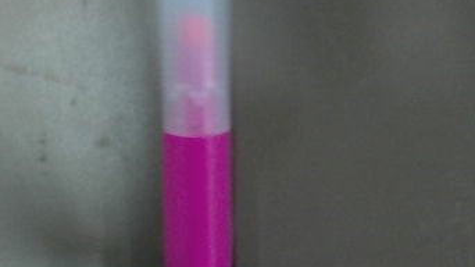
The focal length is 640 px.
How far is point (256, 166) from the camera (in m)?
0.155
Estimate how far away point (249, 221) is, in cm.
15.7
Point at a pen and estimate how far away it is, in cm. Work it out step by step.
Position in the image: (192, 0)
Endpoints: (165, 194), (231, 193)
Size in pixels = √((231 − 165)² + (194 − 193)²) = 66 px
Physical size ≈ 1.5 cm
Distance = focal length × physical size / size in pixels = 640 × 1.5 / 66 = 14.5 cm
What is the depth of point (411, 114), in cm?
15.2
